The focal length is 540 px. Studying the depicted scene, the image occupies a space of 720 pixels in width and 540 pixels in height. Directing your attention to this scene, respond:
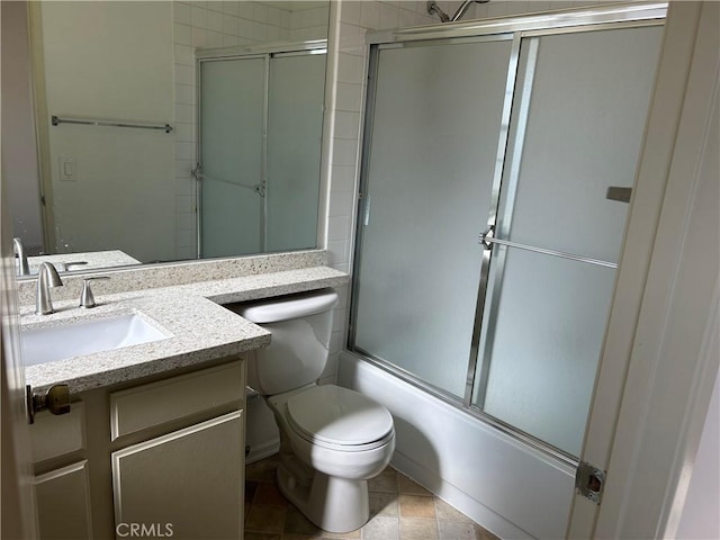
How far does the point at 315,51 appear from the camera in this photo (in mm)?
2143

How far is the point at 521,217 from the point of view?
1.83 metres

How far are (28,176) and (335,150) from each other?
110 cm

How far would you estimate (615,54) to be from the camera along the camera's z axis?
1548 millimetres

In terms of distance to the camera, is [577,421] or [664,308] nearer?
[664,308]

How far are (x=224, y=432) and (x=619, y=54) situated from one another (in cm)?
154

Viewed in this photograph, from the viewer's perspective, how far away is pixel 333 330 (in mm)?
2434

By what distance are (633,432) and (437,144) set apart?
158 cm

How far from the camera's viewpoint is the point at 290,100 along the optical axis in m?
2.21

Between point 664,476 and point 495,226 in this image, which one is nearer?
point 664,476

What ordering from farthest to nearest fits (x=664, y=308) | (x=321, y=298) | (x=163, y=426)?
(x=321, y=298) > (x=163, y=426) > (x=664, y=308)

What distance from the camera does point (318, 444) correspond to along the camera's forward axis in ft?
5.95

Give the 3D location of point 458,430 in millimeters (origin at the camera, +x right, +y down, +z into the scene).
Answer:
(371, 604, 2045)

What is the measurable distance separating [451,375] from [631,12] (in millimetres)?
1346

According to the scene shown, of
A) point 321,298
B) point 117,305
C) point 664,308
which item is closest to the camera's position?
point 664,308

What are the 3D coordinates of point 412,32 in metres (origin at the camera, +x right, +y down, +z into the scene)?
(0.20, -0.90, 2.06)

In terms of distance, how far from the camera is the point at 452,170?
2.02m

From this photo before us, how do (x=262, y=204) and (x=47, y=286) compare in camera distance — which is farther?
(x=262, y=204)

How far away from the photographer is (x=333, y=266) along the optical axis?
92.1 inches

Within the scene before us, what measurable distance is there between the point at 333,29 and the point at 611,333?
1808mm

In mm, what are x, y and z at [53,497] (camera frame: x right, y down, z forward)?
(-682, 507, 1207)

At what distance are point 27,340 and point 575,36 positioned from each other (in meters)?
1.76

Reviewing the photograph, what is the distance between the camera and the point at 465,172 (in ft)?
6.50
